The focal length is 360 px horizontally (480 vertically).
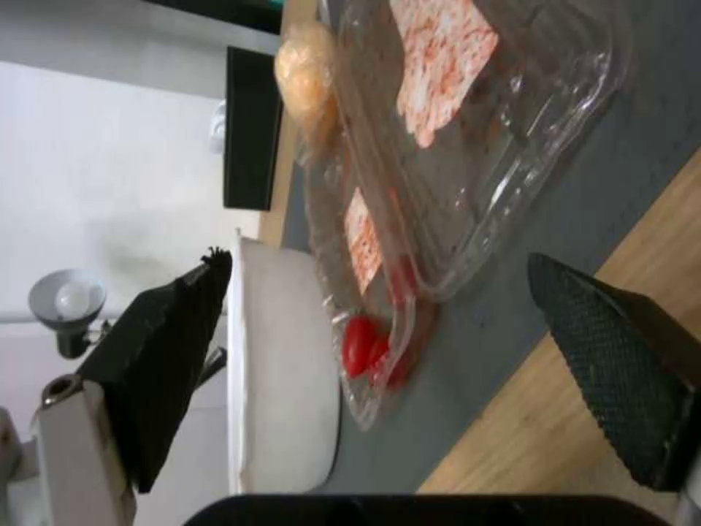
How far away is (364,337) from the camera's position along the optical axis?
0.231m

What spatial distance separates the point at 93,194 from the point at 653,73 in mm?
925

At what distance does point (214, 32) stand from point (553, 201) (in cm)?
92.2

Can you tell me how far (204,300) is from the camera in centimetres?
10.8

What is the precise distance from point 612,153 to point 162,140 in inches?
31.38

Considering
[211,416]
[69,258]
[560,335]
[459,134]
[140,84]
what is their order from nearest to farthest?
[560,335]
[459,134]
[140,84]
[69,258]
[211,416]

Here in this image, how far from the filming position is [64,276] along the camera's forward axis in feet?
2.426

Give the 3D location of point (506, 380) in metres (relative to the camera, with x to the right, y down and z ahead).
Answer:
(0.065, 0.038, 0.151)

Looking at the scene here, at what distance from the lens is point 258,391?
0.276 meters

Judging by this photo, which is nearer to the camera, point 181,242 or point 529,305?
point 529,305

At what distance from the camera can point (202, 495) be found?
1.128 meters

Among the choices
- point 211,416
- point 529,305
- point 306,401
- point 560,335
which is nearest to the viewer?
point 560,335

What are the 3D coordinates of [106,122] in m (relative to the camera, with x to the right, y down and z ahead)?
(-0.473, -0.198, 0.683)

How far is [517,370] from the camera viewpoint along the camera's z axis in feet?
0.480

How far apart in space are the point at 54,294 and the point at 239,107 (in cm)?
49.3

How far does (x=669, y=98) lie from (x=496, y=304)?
8.0 cm

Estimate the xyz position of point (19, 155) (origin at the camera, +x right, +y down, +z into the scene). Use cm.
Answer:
(-63.2, -14.9, 67.5)

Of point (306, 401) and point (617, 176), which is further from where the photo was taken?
point (306, 401)

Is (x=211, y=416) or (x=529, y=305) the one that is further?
(x=211, y=416)

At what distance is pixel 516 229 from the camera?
5.78 inches

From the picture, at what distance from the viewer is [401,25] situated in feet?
0.734

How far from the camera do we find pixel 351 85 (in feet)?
0.970
